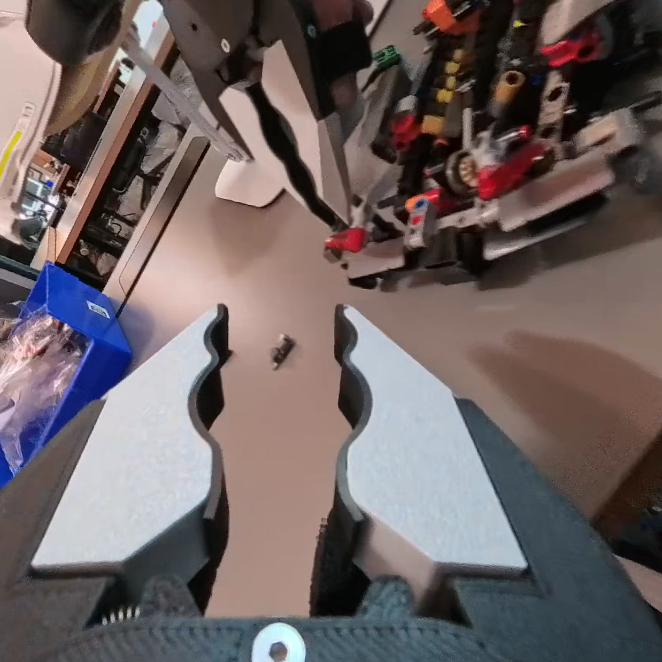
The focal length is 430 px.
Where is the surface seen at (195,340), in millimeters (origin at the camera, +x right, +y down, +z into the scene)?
(-36, 3, 109)

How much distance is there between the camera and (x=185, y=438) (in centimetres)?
7.9

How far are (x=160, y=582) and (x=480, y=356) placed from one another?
0.499 ft

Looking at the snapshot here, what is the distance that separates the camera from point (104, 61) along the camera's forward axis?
29.0 cm

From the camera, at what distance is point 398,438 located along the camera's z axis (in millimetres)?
84

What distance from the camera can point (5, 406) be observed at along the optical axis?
45.0cm

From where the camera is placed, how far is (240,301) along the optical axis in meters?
0.345

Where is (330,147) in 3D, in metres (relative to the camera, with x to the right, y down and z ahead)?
(-0.003, -0.098, 0.241)

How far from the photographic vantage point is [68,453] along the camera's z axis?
0.073m

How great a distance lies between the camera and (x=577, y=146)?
0.489 ft

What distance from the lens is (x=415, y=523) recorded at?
0.222ft

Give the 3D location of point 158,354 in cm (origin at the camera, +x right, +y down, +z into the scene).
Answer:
(-4.4, 0.6, 10.3)

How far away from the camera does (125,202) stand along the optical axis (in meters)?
4.421

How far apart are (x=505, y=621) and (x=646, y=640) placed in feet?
0.055
